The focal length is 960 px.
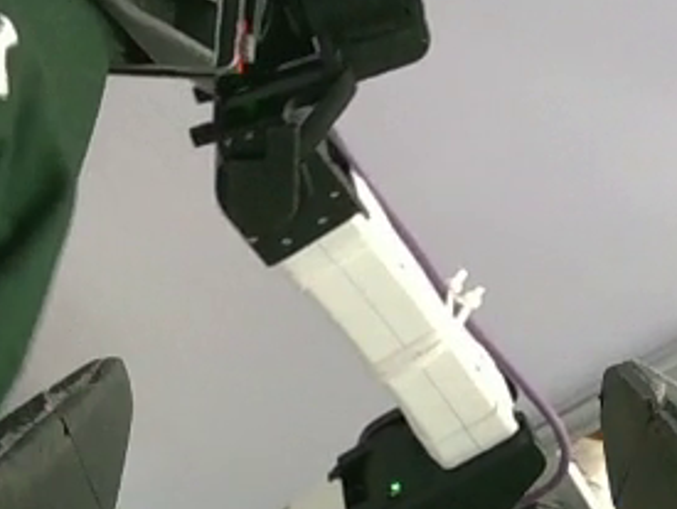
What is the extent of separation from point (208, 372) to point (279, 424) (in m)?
0.097

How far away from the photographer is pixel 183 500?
3.362 ft

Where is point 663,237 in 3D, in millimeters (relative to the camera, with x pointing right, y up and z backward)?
(312, 16, -916)

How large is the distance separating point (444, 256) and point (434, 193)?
68 mm

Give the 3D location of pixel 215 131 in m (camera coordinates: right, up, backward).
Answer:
(-0.056, 0.056, -0.441)

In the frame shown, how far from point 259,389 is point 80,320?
18.8cm

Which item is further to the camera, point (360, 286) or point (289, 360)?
point (289, 360)

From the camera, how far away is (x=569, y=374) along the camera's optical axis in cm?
98.9

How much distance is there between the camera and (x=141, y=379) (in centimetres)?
94.7

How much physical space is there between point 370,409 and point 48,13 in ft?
2.540

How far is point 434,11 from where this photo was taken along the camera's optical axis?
78.7cm

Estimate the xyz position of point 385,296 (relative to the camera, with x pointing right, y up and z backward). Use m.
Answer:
(0.025, -0.022, -0.502)

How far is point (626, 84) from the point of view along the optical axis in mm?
835

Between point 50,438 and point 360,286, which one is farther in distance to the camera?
point 360,286

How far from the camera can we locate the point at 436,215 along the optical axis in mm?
884

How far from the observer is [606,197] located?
889 mm

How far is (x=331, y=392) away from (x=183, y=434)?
15.7 cm

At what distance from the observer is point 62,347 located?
36.36 inches

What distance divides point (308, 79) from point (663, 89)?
503 millimetres

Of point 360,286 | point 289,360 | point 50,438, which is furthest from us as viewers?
point 289,360

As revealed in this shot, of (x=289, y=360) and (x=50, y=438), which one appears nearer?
(x=50, y=438)

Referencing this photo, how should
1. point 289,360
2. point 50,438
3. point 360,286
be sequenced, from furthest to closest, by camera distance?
point 289,360
point 360,286
point 50,438

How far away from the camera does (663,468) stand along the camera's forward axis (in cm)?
11.5
